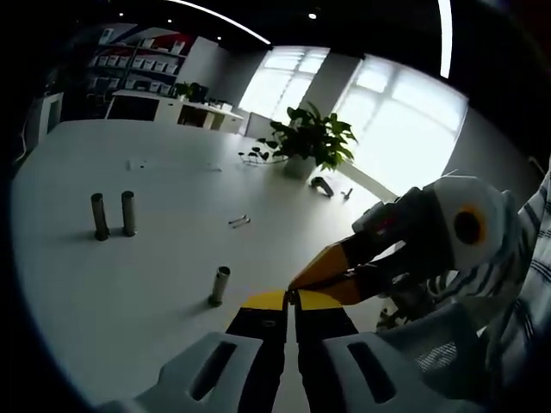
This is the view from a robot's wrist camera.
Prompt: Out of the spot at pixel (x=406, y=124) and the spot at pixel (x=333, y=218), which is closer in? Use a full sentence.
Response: Comparing the spot at pixel (x=406, y=124) and the spot at pixel (x=333, y=218), the smaller distance from the camera belongs to the spot at pixel (x=333, y=218).

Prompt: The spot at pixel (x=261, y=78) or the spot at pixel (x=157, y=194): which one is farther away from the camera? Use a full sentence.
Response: Depth comparison of the spot at pixel (x=261, y=78) and the spot at pixel (x=157, y=194): the farther is the spot at pixel (x=261, y=78).

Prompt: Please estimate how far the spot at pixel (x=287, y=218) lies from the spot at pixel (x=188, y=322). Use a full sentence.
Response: The spot at pixel (x=188, y=322) lies at a distance from the spot at pixel (x=287, y=218) of about 34.6 centimeters.

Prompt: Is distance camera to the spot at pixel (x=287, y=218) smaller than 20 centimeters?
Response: no

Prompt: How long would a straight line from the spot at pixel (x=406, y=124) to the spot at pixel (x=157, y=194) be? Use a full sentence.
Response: In the real scene, the spot at pixel (x=406, y=124) and the spot at pixel (x=157, y=194) are separated by 258.2 centimeters, point to point.

